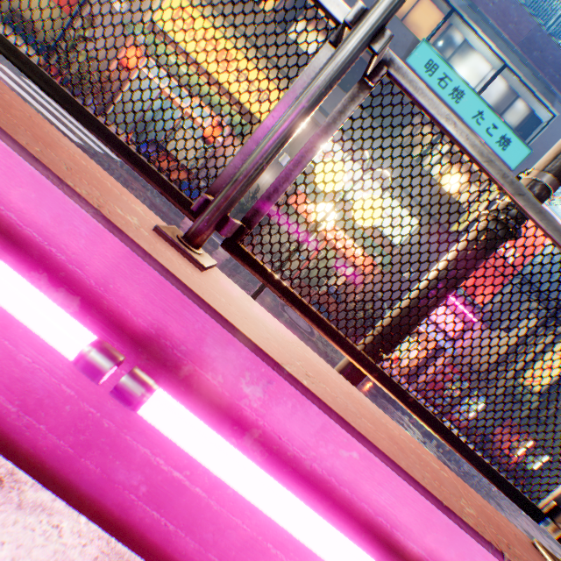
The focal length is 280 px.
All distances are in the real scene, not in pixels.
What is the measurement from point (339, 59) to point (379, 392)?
8.76m

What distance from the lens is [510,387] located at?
1391 centimetres

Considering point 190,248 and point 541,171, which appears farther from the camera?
point 541,171

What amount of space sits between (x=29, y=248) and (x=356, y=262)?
37.6 feet

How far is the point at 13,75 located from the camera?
7.03m

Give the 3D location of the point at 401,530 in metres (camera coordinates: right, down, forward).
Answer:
(0.45, 0.93, 1.04)

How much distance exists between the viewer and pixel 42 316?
73 centimetres

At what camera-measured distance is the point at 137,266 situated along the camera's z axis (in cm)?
92

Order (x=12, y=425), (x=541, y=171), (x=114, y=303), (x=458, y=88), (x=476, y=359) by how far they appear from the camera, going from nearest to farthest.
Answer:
(x=114, y=303) → (x=12, y=425) → (x=541, y=171) → (x=458, y=88) → (x=476, y=359)

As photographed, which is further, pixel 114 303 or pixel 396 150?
pixel 396 150

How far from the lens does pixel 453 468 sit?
737cm

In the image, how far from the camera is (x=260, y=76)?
416 inches

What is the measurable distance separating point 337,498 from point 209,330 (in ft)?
2.55

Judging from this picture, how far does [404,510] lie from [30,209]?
1656 millimetres

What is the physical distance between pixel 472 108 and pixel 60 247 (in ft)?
45.2

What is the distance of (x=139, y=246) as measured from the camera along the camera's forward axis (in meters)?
0.93

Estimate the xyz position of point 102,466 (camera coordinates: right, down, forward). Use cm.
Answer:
(-66, 69, 103)

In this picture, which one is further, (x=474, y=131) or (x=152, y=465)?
(x=474, y=131)

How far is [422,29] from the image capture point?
10.6m

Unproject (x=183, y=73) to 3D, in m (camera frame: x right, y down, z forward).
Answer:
(-3.39, -7.26, 9.83)

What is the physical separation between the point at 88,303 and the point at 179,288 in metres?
0.31

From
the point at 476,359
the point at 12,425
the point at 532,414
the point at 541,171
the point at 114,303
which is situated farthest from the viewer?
the point at 532,414

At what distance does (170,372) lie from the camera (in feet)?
3.18
